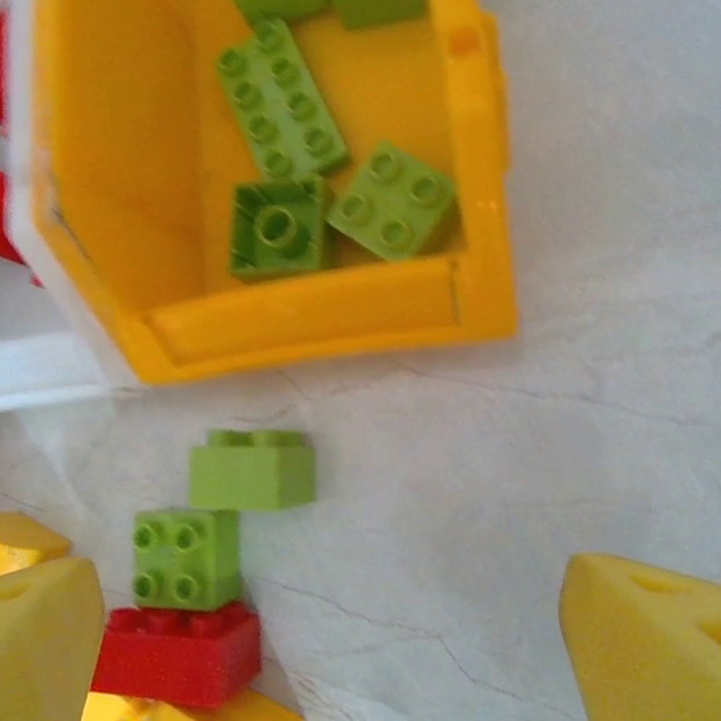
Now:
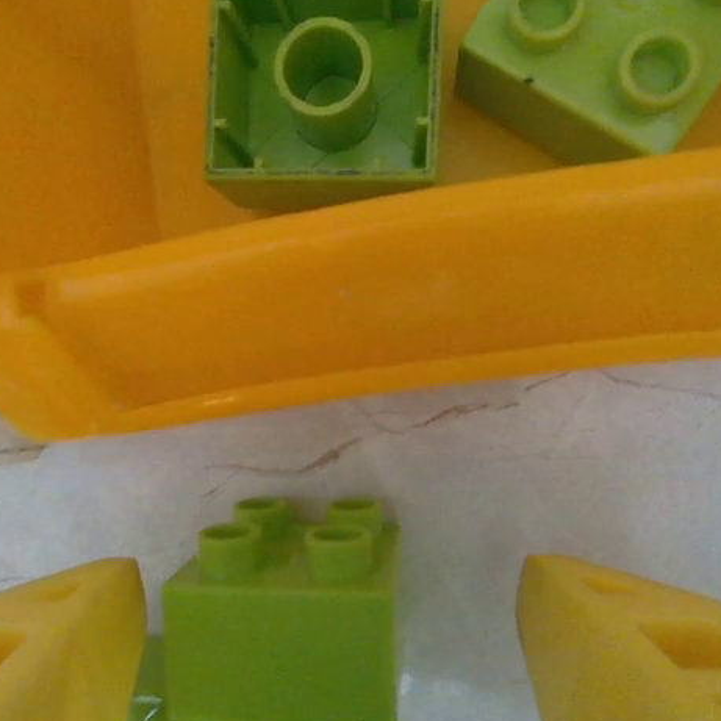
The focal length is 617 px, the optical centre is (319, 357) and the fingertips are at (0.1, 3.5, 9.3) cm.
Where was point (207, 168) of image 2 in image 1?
[228, 268]
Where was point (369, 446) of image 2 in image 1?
[301, 407]
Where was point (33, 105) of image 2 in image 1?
[150, 248]
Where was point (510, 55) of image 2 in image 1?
[343, 225]
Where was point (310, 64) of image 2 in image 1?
[272, 225]
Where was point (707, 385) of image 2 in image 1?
[460, 376]
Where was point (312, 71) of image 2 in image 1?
[274, 227]
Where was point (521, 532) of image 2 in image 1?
[369, 447]
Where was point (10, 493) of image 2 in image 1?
[130, 433]
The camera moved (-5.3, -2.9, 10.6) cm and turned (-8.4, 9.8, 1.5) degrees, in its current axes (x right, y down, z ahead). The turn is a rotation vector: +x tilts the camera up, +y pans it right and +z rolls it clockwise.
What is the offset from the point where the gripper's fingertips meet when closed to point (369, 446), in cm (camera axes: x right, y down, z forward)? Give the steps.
Same point in image 1: (301, 407)
Lens distortion: small
With the camera's turn undone = (301, 407) rotated by (8.4, -9.8, -1.5) degrees = (194, 318)
Shift in x = 194 - 369 = -175 px
Pixels from centre = 194 - 319 = -125 px
Depth = (focal length * move right - pixels from centre * move ahead) / shift = (617 * (-5.3) - (-125) * 10.6) / (-175) = (-3270.1 - (-1325)) / (-175) = -1945.1 / (-175) = 11.1 cm
Right of the camera = (x - centre x) * depth / focal length = (369 - 319) * 11.1 / 617 = 0.9 cm
Down from the camera = (y - centre y) * depth / focal length = (446 - 357) * 11.1 / 617 = 1.6 cm
Offset = (right, down, depth) - fingertips = (0.9, 1.6, 11.1) - (0.1, 3.5, 9.3) = (0.8, -1.9, 1.8) cm
If I closed now, would that point be between the fingertips? no
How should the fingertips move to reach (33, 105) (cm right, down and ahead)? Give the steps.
Same point in image 1: (150, 248)
Lens distortion: too large to triangulate
Depth by eye ~ 7.7 cm
Right of the camera = (x - centre x) * depth / focal length = (33 - 319) * 7.7 / 617 = -3.6 cm
Down from the camera = (y - centre y) * depth / focal length = (105 - 357) * 7.7 / 617 = -3.1 cm
Offset = (right, down, depth) - fingertips = (-3.6, -3.1, 7.7) - (0.1, 3.5, 9.3) = (-3.7, -6.6, -1.6) cm
If I closed now, would that point be between the fingertips? no
